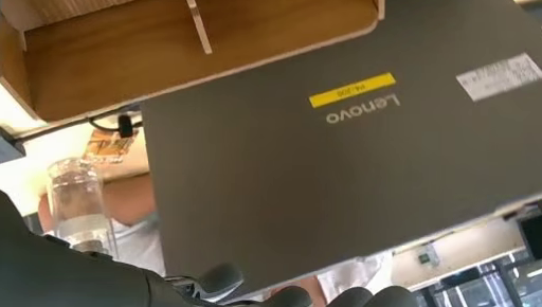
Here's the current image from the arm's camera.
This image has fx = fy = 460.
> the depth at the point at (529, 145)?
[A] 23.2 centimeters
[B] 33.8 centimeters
[B] 33.8 centimeters
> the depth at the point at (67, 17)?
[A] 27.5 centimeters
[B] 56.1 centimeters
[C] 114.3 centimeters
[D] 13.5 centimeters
[A] 27.5 centimeters
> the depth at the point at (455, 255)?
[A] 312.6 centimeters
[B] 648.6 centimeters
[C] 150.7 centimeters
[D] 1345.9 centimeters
[A] 312.6 centimeters
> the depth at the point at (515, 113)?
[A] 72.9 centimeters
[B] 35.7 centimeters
[B] 35.7 centimeters
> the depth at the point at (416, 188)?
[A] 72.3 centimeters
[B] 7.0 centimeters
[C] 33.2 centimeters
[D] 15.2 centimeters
[C] 33.2 centimeters
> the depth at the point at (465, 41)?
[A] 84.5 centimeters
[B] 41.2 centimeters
[B] 41.2 centimeters
